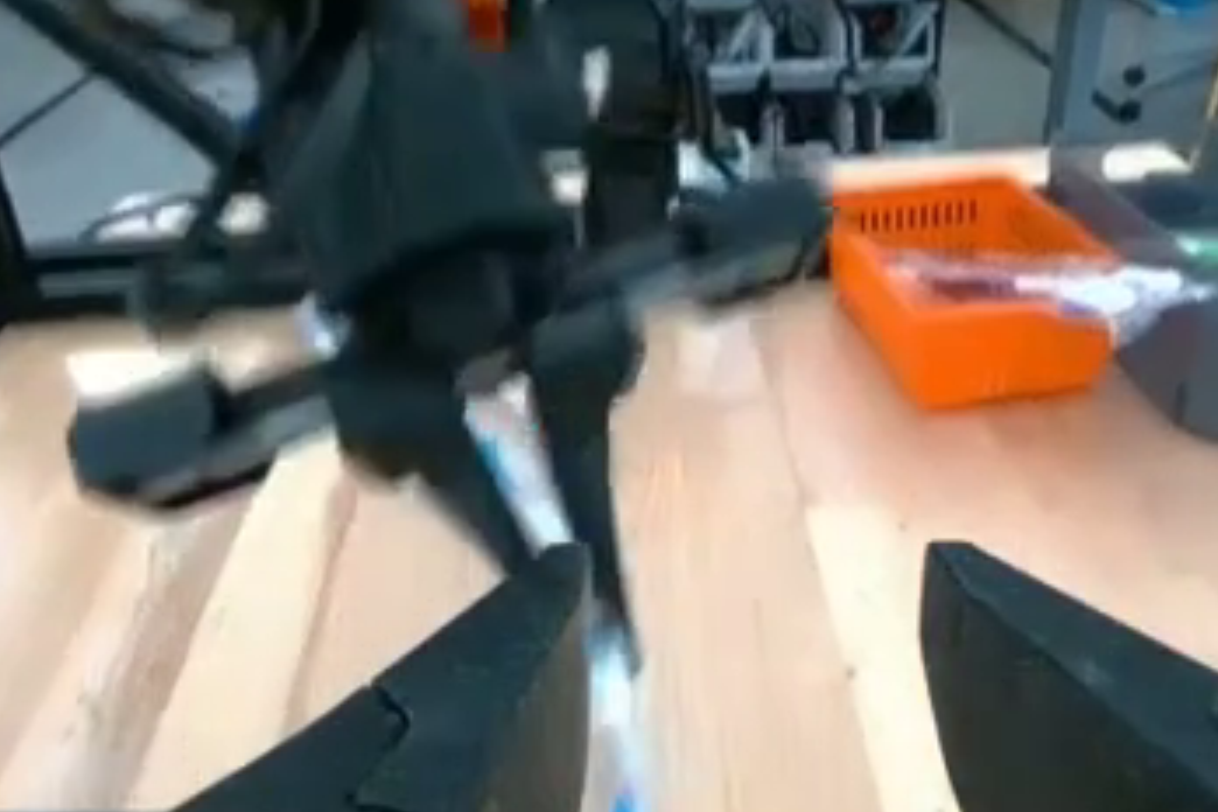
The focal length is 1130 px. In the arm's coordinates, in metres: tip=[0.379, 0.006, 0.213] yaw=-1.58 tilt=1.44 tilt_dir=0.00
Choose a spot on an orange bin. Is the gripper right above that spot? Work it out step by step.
Orange bin: at (974, 351)
Where the gripper would land: below the picture
Error right in the picture ≈ 0.128 m
Error up in the picture ≈ 0.364 m
Picture right, in the arm's axes = (cos(yaw), sin(yaw)) = (cos(-1.58), sin(-1.58)) = (-0.009, -1.000)
Picture up, in the arm's axes = (-sin(yaw), cos(yaw)) = (1.000, -0.009)
Move = error right × picture right + error up × picture up = 0.128 × (-0.009, -1.000) + 0.364 × (1.000, -0.009) = (0.363, -0.131) m
New position = tip + move = (0.379, 0.006) + (0.363, -0.131) = (0.742, -0.125) m
Distance to move = √(0.363² + (-0.131)²) = 0.386 m
Lined up (within 0.02 m)? 0.386 ≥ 0.02, so no
